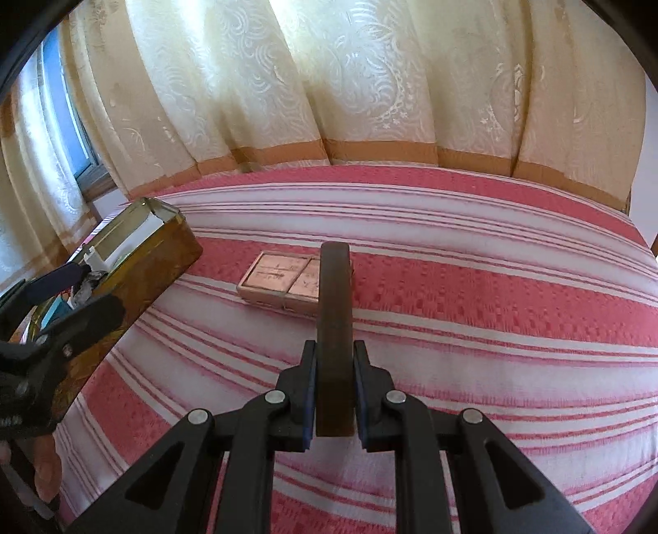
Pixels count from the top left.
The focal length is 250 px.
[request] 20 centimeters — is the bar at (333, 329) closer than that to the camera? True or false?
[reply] True.
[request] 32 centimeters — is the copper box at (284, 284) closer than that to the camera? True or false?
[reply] True.
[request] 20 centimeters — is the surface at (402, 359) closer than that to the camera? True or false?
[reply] True.
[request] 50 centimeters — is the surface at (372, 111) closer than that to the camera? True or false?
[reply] True.
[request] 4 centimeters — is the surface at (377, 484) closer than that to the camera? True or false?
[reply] False.
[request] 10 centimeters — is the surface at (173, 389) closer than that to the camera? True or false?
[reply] False.
